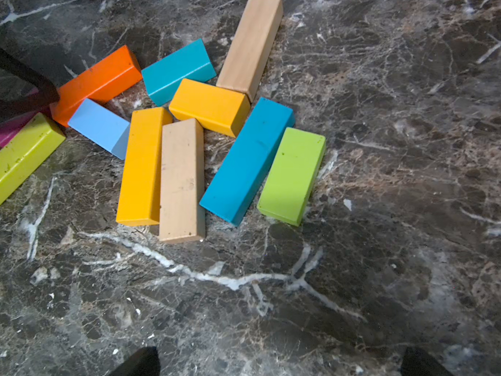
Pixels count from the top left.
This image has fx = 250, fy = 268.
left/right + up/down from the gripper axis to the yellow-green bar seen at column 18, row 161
0.236 m to the left; 0.032 m up

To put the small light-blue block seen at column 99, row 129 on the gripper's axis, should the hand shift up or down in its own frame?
Up

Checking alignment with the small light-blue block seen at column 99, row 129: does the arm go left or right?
Left

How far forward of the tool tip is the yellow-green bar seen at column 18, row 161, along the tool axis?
0.154 m

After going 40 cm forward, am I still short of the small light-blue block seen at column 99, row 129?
No

